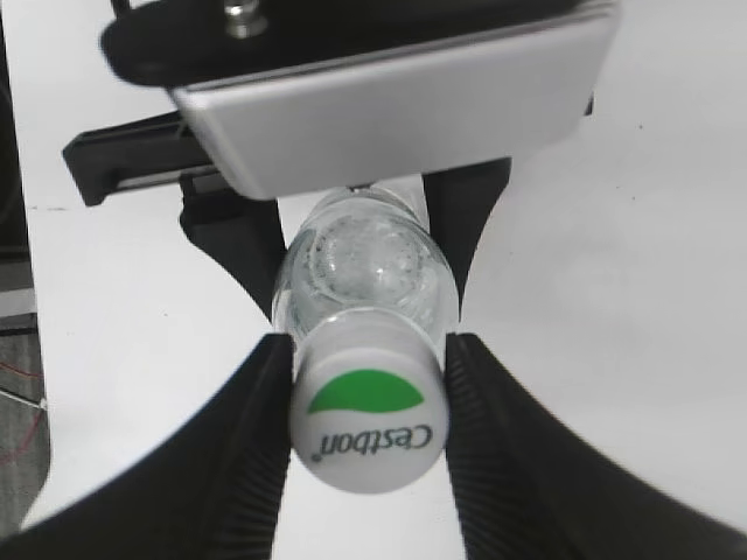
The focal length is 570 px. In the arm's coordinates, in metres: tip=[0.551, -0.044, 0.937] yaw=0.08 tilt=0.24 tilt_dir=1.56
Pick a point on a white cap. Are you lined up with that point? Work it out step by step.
White cap: pixel (367, 420)
Where the gripper would land: (370, 378)
Gap right in the picture: about -0.001 m
Gap up in the picture: about -0.001 m
Picture right, in the arm's axes = (cos(yaw), sin(yaw)) = (cos(0.08), sin(0.08)) = (0.997, 0.080)
Picture up, in the arm's axes = (-sin(yaw), cos(yaw)) = (-0.080, 0.997)
Move = gap right * picture right + gap up * picture up = -0.001 * (0.997, 0.080) + (-0.001) * (-0.080, 0.997) = (-0.001, -0.001) m
Target = tip + move = (0.551, -0.044) + (-0.001, -0.001) = (0.550, -0.045) m
Length of the move = sqrt((-0.001)^2 + (-0.001)^2) = 0.001 m
Lined up (within 0.02 m)? 0.001 < 0.02, so yes
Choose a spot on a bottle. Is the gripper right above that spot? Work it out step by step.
Bottle: pixel (367, 263)
Where the gripper would land: (370, 378)
Gap right in the picture: about 0.000 m
Gap up in the picture: about 0.017 m
Picture right, in the arm's axes = (cos(yaw), sin(yaw)) = (cos(0.08), sin(0.08)) = (0.997, 0.080)
Picture up, in the arm's axes = (-sin(yaw), cos(yaw)) = (-0.080, 0.997)
Move = gap right * picture right + gap up * picture up = 0.000 * (0.997, 0.080) + 0.017 * (-0.080, 0.997) = (-0.001, 0.017) m
Target = tip + move = (0.551, -0.044) + (-0.001, 0.017) = (0.550, -0.027) m
Length of the move = sqrt((-0.001)^2 + 0.017^2) = 0.017 m
Lined up (within 0.02 m)? 0.017 < 0.02, so yes
